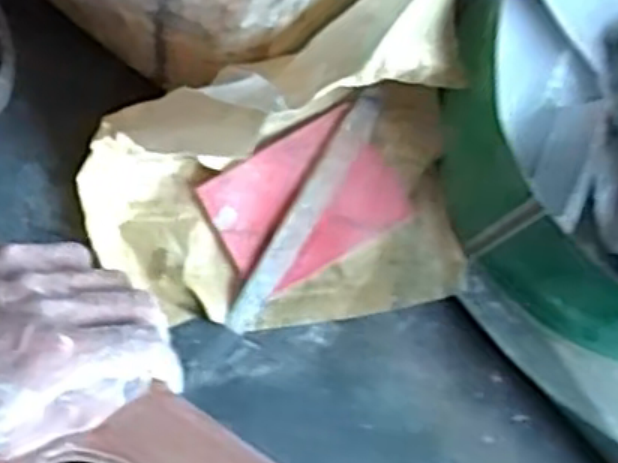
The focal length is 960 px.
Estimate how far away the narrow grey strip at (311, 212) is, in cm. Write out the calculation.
Opposite edges: (376, 93), (236, 332)
True span ≈ 15.5 cm
Span in the image = √((376 - 236)² + (332 - 93)²) = 277 px
Distance from the camera = focal length · true span / span in the image = 960 · 15.5 / 277 = 53.7 cm
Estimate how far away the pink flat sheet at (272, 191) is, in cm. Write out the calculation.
Opposite edges: (203, 218), (385, 121)
True span ≈ 11.6 cm
Span in the image = √((385 - 203)² + (218 - 121)²) = 206 px
Distance from the camera = focal length · true span / span in the image = 960 · 11.6 / 206 = 54.1 cm
